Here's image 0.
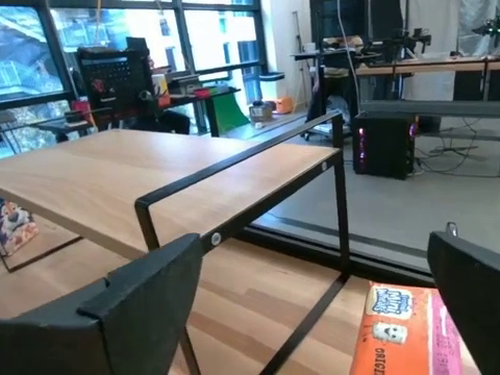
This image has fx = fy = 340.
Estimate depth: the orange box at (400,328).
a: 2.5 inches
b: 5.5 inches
b
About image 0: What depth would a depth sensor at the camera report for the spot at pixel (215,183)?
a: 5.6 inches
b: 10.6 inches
b
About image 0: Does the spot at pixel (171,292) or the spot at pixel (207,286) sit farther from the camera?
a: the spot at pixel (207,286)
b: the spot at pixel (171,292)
a
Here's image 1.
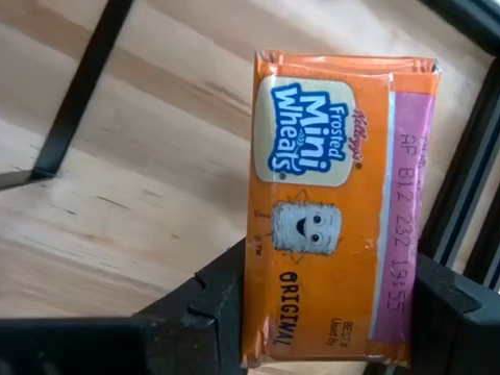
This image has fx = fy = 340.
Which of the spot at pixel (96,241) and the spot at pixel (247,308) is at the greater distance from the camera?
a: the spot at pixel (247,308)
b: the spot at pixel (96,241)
b
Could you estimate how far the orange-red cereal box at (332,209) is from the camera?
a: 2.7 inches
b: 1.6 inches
a
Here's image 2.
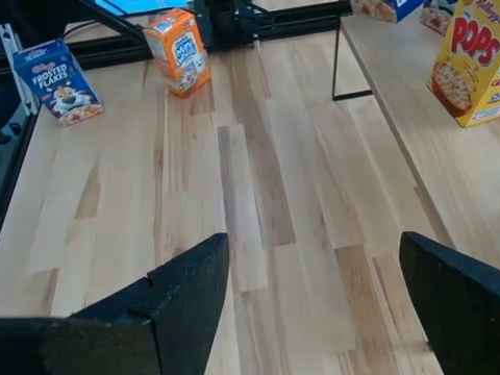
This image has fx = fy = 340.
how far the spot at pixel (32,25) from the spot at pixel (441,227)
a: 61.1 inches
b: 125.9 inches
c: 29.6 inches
c
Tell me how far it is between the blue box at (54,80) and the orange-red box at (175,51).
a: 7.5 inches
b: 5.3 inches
a
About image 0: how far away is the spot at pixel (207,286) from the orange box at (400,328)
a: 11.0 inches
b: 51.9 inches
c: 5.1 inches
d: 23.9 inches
a
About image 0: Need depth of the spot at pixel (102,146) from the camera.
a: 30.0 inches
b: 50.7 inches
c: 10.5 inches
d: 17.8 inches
d
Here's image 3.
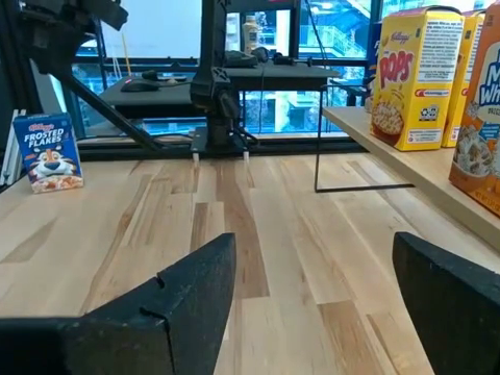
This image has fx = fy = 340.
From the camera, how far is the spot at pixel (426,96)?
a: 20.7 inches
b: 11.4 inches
b
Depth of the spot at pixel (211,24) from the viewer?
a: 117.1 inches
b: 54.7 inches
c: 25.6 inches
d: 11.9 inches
c
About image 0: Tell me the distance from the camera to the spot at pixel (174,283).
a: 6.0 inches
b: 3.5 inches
b
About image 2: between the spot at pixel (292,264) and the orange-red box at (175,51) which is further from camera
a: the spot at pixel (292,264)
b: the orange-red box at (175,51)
b
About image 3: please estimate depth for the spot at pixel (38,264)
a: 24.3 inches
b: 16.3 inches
b
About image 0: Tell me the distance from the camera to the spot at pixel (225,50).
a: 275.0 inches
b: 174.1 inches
b
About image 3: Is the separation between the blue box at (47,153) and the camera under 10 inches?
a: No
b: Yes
a
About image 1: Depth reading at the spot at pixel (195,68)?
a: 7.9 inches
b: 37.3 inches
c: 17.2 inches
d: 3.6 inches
a
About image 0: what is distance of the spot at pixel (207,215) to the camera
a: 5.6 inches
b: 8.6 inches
b
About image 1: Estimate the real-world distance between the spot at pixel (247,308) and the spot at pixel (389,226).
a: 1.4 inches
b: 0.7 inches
a
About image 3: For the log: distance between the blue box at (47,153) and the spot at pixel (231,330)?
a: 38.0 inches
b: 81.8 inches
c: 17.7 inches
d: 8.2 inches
c
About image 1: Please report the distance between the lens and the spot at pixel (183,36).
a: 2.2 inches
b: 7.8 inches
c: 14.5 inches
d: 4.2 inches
b
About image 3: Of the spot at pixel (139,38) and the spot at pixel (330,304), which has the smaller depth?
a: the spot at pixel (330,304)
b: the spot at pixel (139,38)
a
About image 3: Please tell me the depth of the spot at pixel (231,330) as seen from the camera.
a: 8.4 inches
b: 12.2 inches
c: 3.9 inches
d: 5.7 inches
b
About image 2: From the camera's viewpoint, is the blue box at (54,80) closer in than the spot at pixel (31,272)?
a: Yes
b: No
b
